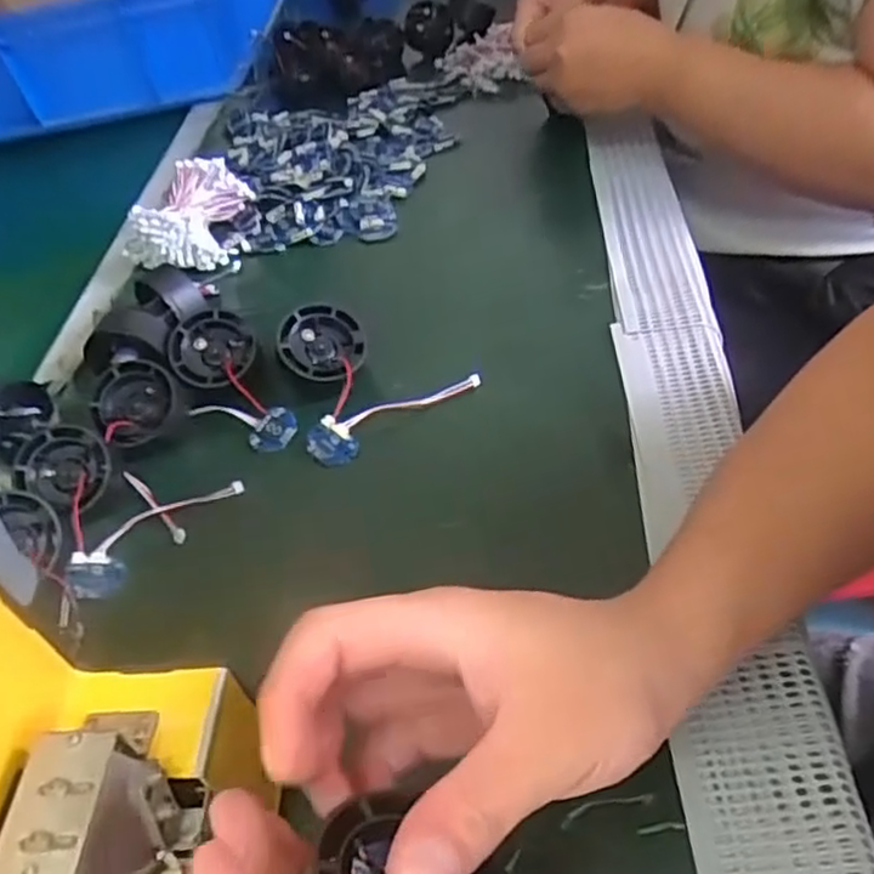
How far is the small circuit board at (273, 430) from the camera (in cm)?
47.7
